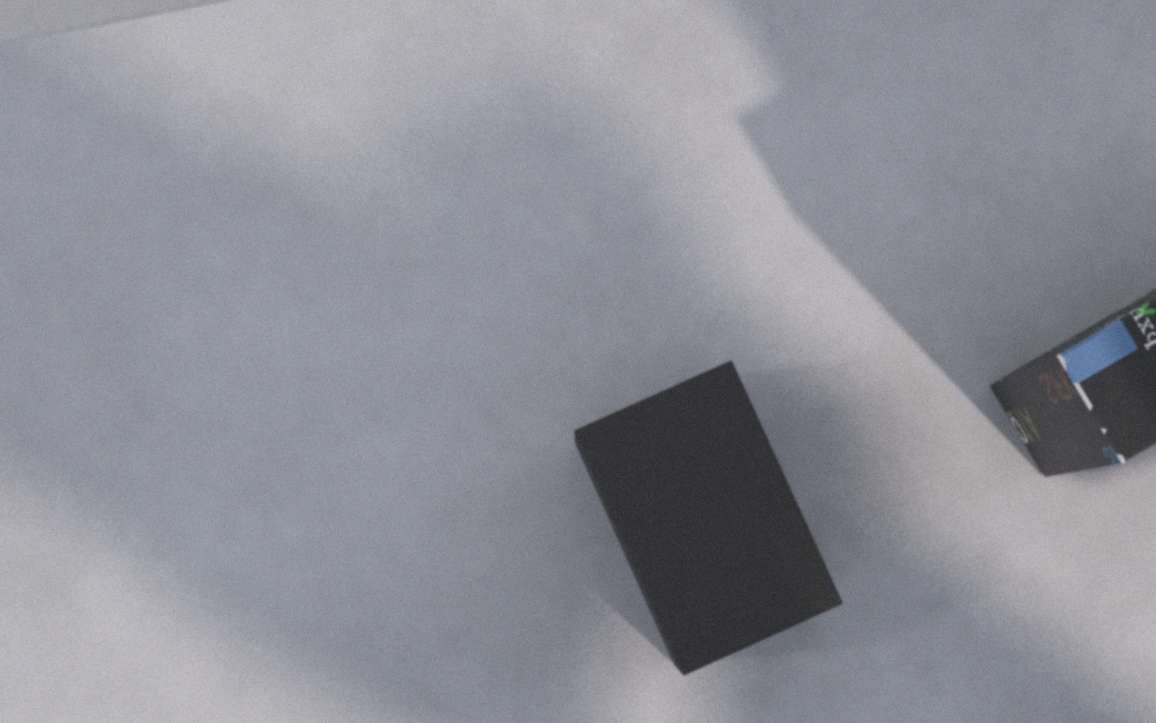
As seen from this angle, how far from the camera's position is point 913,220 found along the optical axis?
51.3 cm

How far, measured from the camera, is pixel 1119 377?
0.433 metres

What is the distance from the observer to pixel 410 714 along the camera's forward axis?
0.500 meters

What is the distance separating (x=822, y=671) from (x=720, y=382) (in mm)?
92

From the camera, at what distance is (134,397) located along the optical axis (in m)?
0.509

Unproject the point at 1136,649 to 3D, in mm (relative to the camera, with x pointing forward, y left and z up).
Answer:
(502, -144, -74)

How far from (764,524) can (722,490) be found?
0.013 metres

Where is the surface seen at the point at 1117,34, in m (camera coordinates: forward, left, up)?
(0.518, -0.144, 0.087)

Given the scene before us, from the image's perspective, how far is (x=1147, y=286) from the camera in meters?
0.511

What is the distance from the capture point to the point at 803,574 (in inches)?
17.81

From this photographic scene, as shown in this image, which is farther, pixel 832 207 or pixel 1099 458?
pixel 832 207

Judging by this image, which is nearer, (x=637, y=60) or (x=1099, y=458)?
(x=1099, y=458)

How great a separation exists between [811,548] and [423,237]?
0.136 meters

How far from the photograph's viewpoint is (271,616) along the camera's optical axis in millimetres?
503

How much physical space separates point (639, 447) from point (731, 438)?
2.1 centimetres

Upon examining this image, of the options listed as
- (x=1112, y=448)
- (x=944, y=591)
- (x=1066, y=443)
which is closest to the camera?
(x=1112, y=448)

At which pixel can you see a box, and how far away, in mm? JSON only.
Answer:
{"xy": [706, 518], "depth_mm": 454}

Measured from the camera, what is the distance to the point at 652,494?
1.491 ft
